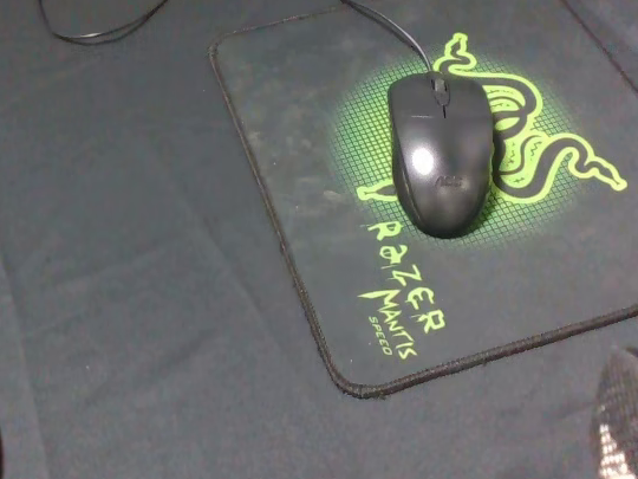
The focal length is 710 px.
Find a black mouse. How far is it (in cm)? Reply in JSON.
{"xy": [442, 120], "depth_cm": 40.3}
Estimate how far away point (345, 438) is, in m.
0.349
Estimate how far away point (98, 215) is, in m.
0.426
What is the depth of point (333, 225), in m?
0.412
